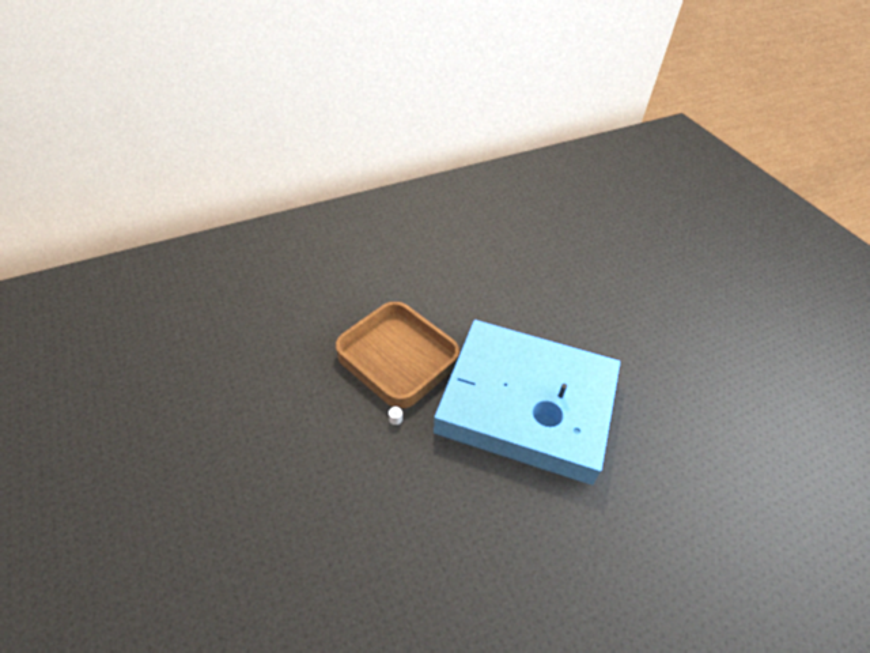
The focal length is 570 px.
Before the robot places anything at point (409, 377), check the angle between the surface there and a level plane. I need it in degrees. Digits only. 0
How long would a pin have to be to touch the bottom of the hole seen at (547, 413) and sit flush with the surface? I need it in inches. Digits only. 1.3
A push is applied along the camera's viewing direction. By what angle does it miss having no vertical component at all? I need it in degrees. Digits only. 49
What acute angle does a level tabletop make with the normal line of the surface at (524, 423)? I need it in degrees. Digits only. 90
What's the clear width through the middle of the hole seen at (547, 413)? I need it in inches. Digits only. 1.6
